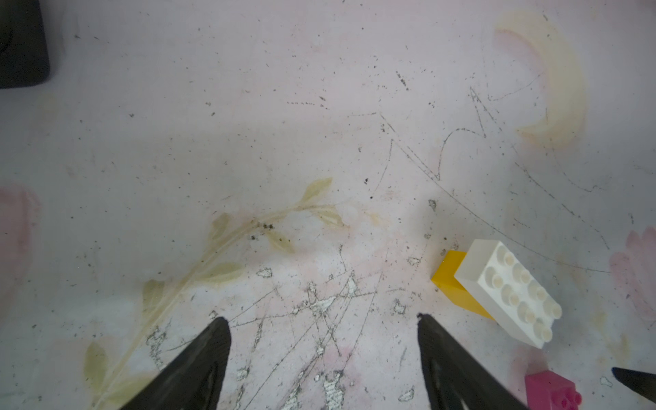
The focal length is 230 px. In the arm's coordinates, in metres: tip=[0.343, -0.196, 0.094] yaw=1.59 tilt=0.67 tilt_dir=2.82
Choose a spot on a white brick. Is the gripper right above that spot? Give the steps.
White brick: at (511, 291)
Spot straight below the gripper: (297, 290)
Gap right in the image ≈ 0.126 m
Gap up in the image ≈ 0.004 m
Image right, in the arm's axes = (cos(yaw), sin(yaw)) = (cos(1.59), sin(1.59)) = (-0.019, 1.000)
Image up, in the arm's axes = (-sin(yaw), cos(yaw)) = (-1.000, -0.019)
Move = gap right × image right + gap up × image up = 0.126 × (-0.019, 1.000) + 0.004 × (-1.000, -0.019) = (-0.006, 0.126) m
New position = tip + move = (0.343, -0.196) + (-0.006, 0.126) = (0.337, -0.070) m
Length of the move = √((-0.006)² + 0.126²) = 0.126 m
Lined up (within 0.02 m)? 0.126 ≥ 0.02, so no
